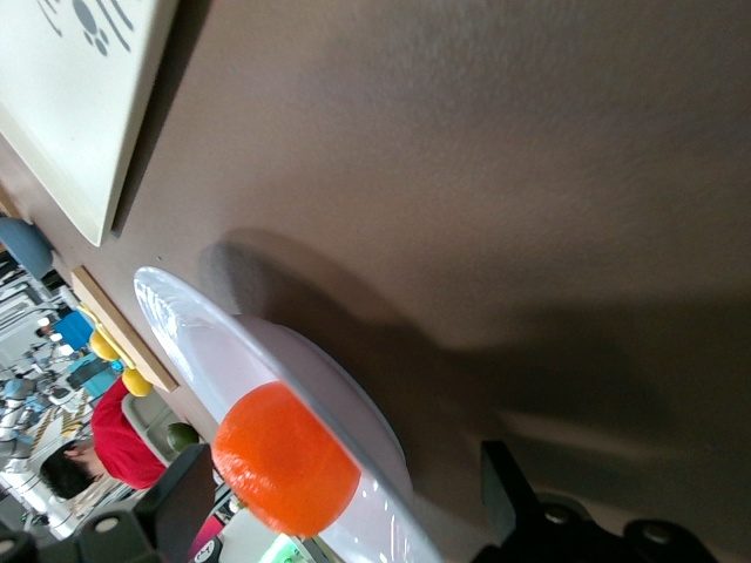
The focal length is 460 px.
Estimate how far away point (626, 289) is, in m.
0.08
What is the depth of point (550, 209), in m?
0.08
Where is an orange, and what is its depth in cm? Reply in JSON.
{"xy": [279, 460], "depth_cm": 19.8}
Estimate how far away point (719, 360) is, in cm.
7.9
